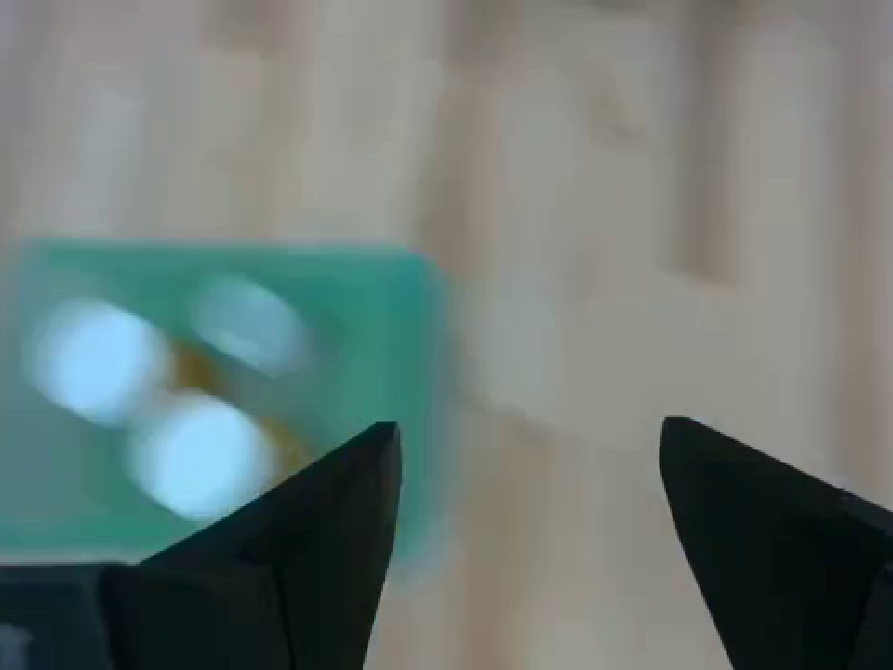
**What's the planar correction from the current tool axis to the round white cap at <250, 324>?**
left 103 mm / down 23 mm

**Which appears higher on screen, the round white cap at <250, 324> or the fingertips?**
the round white cap at <250, 324>

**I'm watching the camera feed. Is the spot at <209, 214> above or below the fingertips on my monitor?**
above

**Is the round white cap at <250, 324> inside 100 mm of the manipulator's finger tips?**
no

